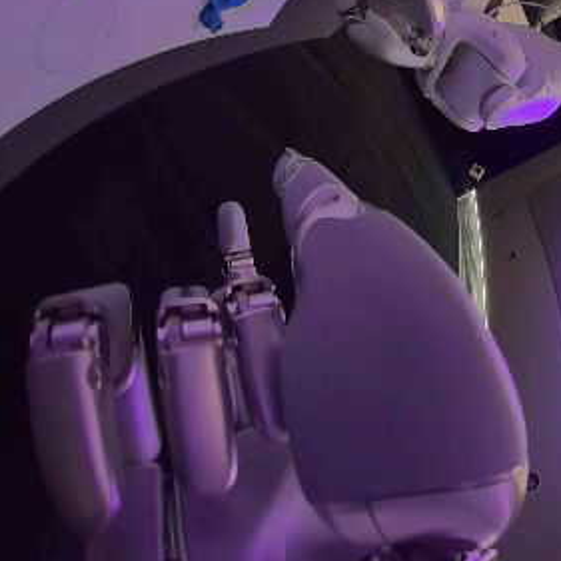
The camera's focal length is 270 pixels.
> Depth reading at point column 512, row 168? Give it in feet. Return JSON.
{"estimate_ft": 6.3}
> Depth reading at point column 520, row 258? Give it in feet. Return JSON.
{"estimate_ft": 4.7}
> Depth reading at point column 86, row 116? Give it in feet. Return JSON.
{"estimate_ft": 0.8}
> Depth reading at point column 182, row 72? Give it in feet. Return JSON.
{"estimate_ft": 1.0}
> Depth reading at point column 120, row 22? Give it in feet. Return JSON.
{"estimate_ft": 0.5}
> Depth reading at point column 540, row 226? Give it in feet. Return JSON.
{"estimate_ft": 4.6}
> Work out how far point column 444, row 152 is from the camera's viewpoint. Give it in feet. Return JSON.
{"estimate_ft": 7.4}
